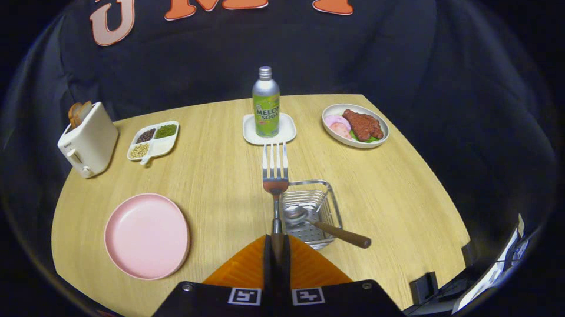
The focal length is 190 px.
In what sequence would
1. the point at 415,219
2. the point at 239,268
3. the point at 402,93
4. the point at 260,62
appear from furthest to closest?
1. the point at 402,93
2. the point at 260,62
3. the point at 415,219
4. the point at 239,268

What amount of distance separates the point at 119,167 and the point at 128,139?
15.1 centimetres

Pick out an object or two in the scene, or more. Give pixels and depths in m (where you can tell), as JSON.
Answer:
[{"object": "bottle", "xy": [266, 103], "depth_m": 0.403}, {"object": "single wire cutlery holder", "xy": [330, 204]}, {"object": "small white tray", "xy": [249, 133], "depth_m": 0.509}, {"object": "divided tray", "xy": [155, 141], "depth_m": 0.467}]

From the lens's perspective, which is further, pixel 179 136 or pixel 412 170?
pixel 179 136

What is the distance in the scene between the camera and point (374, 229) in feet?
1.001

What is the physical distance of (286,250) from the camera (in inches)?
4.54

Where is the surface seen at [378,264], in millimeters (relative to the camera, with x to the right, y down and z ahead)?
(166, 208, 251)

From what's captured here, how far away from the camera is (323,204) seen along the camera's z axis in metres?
0.311

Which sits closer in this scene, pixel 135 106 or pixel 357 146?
pixel 357 146

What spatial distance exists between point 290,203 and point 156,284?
311mm

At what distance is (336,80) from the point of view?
73.6 cm

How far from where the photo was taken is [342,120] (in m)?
0.524

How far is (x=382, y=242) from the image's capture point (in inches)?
11.16

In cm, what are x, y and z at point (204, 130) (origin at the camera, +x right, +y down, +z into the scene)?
(-23.1, -9.6, 53.3)

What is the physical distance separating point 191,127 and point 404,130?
95.3cm

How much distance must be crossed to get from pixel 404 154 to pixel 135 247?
681 mm

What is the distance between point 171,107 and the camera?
73.7 cm

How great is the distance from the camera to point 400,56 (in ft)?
1.913
